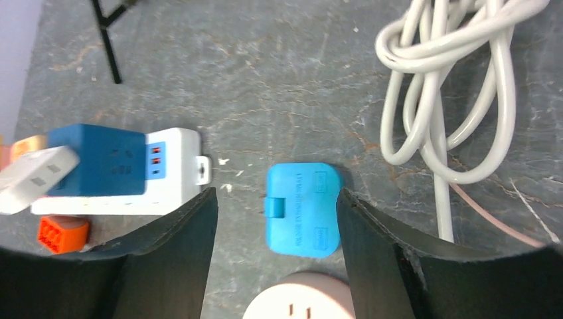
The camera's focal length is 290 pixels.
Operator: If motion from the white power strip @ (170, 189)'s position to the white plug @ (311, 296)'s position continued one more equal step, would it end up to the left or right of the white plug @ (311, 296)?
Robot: right
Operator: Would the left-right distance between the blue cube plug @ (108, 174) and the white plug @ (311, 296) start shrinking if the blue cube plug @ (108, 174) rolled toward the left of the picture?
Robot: no
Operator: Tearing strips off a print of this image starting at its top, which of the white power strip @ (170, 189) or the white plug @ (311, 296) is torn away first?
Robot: the white power strip
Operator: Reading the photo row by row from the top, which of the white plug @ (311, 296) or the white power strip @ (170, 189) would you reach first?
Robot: the white power strip
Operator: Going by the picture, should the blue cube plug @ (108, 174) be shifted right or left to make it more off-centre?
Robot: left
